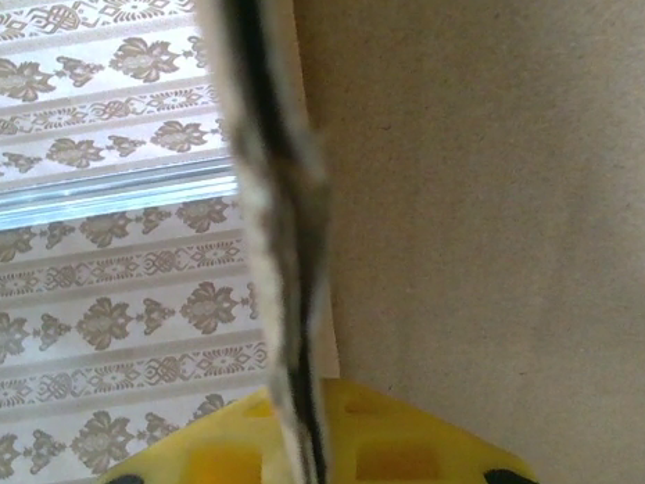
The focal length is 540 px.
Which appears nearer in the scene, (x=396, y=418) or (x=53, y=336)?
(x=396, y=418)

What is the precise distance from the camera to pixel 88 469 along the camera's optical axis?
2.053 ft

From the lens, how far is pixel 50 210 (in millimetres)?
735

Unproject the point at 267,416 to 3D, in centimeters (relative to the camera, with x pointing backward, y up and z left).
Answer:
(-8.0, -2.5, 0.8)

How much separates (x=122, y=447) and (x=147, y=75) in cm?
42.5

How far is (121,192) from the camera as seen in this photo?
2.410 feet

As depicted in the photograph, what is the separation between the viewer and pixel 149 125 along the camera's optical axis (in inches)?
25.74

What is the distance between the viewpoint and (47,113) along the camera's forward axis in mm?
602

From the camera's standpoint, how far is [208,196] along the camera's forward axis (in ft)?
2.46

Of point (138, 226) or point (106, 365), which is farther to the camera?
point (138, 226)

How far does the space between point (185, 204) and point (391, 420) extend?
2.322 ft

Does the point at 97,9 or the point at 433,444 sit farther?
the point at 97,9

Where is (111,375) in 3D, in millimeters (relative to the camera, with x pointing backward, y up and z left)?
(-666, -163, 259)

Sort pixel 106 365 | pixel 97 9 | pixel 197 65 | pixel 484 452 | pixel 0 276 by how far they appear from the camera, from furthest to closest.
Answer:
pixel 0 276, pixel 106 365, pixel 197 65, pixel 97 9, pixel 484 452

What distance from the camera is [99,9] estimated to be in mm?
484

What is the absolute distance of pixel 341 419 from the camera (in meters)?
0.08

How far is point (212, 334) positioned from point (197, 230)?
0.14 metres

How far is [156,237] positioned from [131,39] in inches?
11.39

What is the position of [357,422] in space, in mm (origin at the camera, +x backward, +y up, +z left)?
(-78, -25, -5)

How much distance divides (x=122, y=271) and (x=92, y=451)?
0.723 ft

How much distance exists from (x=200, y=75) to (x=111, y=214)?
26.9cm

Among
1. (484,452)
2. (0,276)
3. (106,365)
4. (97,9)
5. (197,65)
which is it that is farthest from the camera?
(0,276)

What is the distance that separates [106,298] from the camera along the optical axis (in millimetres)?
702
